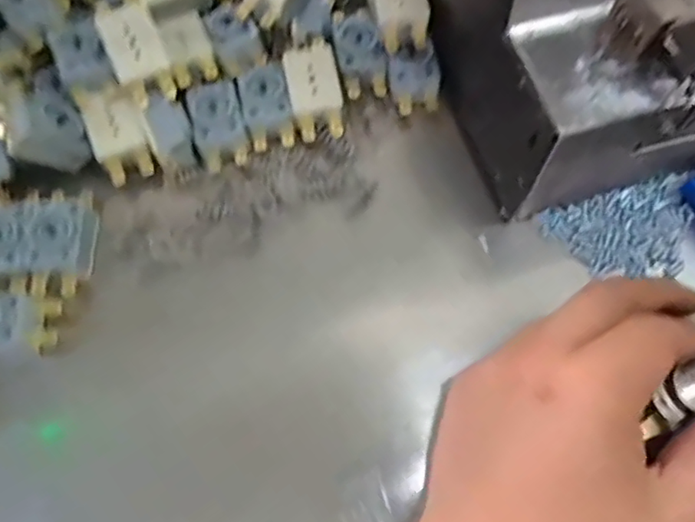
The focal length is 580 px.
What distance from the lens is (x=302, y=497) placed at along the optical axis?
395 mm

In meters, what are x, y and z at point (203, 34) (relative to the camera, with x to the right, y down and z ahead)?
(-0.079, -0.125, 0.321)

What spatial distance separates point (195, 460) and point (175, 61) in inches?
9.54

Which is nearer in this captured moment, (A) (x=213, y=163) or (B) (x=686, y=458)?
(B) (x=686, y=458)

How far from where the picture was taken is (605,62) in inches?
9.11

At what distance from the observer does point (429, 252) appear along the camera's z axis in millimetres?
456

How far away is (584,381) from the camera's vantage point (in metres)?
0.186

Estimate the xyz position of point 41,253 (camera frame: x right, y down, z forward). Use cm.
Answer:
(-14.6, -0.3, 27.8)

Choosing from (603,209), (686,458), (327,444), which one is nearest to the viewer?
(686,458)

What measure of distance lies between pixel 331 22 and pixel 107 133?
0.137 meters

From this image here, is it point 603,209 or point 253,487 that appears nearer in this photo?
point 603,209

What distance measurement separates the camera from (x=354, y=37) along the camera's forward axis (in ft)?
1.046

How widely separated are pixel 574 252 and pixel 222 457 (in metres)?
0.254

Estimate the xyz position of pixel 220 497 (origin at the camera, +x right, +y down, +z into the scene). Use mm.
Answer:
(-80, 149, 367)

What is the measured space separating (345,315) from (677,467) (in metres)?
0.281

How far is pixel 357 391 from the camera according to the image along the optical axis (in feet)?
1.459

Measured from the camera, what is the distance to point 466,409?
225mm

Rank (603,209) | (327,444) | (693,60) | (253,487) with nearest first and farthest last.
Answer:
(693,60)
(603,209)
(253,487)
(327,444)

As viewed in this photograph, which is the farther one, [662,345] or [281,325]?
[281,325]

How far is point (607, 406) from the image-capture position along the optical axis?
0.182 m

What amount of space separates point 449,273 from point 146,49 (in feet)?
0.887

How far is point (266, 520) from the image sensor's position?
375 millimetres

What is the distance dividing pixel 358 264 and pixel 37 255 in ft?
0.786
